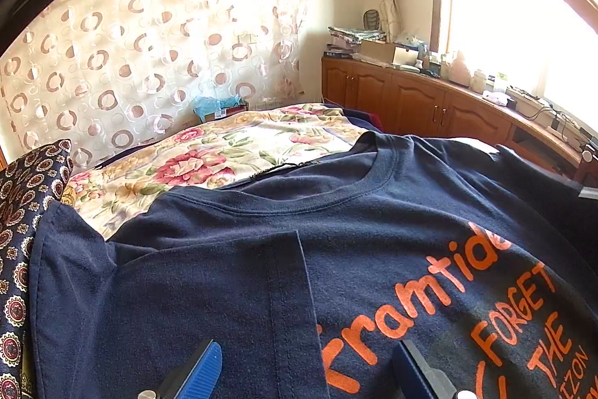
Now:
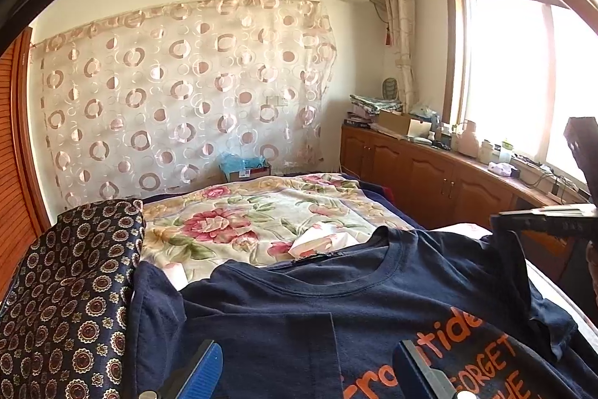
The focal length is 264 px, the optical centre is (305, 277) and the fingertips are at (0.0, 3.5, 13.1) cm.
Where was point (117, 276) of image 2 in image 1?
[21, 226]
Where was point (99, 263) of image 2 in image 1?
[9, 218]
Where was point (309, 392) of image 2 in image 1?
[268, 354]
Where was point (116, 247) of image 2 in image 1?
[28, 194]
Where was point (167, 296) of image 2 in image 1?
[80, 240]
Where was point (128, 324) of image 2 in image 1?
[28, 284]
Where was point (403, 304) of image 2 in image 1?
[404, 218]
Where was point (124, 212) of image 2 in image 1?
[45, 155]
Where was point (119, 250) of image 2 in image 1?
[29, 197]
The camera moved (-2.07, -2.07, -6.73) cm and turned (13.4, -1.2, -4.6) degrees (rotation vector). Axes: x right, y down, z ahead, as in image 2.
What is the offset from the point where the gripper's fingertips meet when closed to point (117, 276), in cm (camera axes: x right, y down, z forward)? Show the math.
Same point in image 1: (21, 226)
Lens distortion: too large to triangulate
Estimated depth: about 15.2 cm
Right of the camera: about -13.3 cm
Down from the camera: about -0.1 cm
From the fingertips = (right, down, depth) - fingertips = (-13.3, -0.1, 15.2) - (0.0, 3.5, 13.1) = (-13.3, -3.6, 2.1) cm
Between the fingers? no
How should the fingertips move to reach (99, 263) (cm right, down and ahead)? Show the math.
Same point in image 1: (9, 218)
Lens distortion: too large to triangulate
Estimated depth: about 15.1 cm
Right of the camera: about -15.3 cm
Down from the camera: about -1.1 cm
From the fingertips = (right, down, depth) - fingertips = (-15.3, -1.1, 15.1) - (0.0, 3.5, 13.1) = (-15.3, -4.6, 2.0) cm
Between the fingers? no
